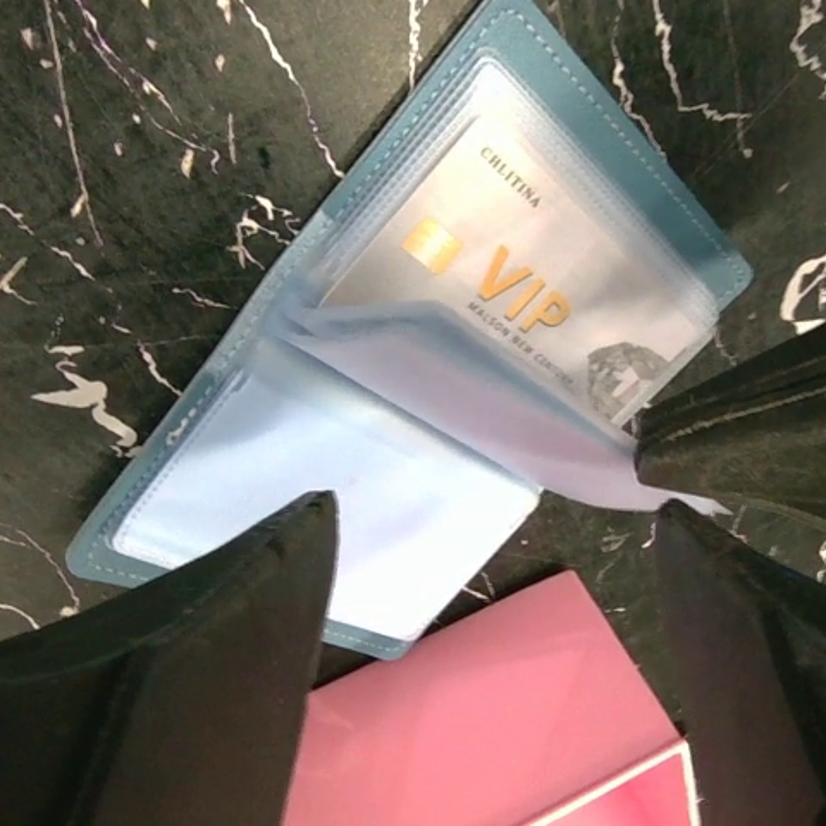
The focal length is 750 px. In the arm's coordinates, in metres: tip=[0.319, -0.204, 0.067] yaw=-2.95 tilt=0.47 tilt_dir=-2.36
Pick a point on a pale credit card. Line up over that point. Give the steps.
Pale credit card: at (493, 248)
Going straight down, the gripper lands at: (413, 379)
Gap right in the image ≈ 0.017 m
Gap up in the image ≈ 0.036 m
Image right, in the arm's axes = (cos(yaw), sin(yaw)) = (cos(-2.95), sin(-2.95)) = (-0.982, -0.190)
Image up, in the arm's axes = (-sin(yaw), cos(yaw)) = (0.190, -0.982)
Move = gap right · image right + gap up · image up = 0.017 · (-0.982, -0.190) + 0.036 · (0.190, -0.982) = (-0.010, -0.039) m
Target = tip + move = (0.319, -0.204) + (-0.010, -0.039) = (0.309, -0.243) m
Distance to move = √((-0.010)² + (-0.039)²) = 0.040 m
Lined up to begin with (within 0.02 m)? 0.040 ≥ 0.02, so no
